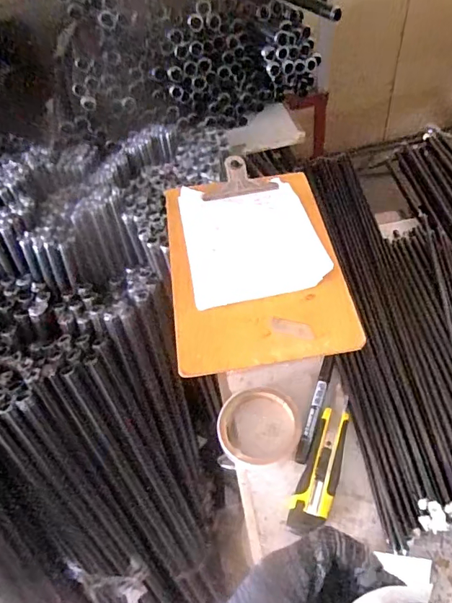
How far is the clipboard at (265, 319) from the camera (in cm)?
54.7
